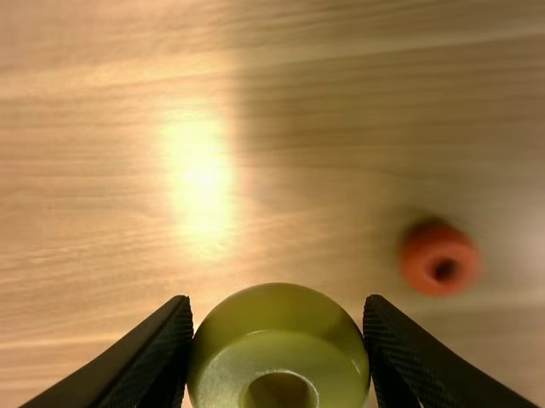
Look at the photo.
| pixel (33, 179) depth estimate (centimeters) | 18.0 |
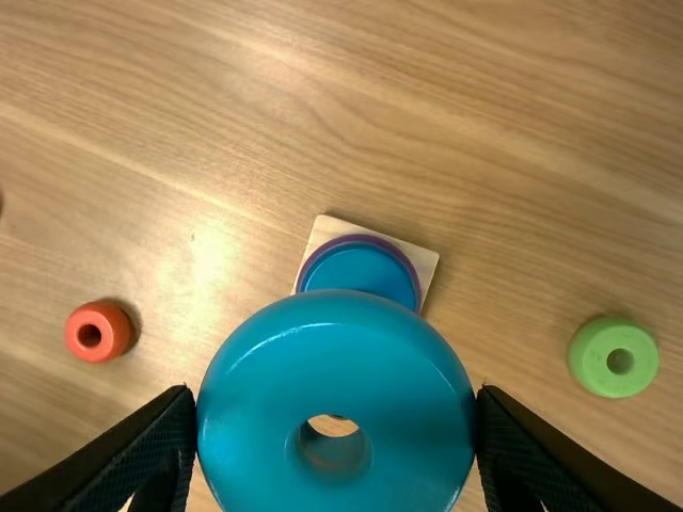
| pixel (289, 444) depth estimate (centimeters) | 8.7 |
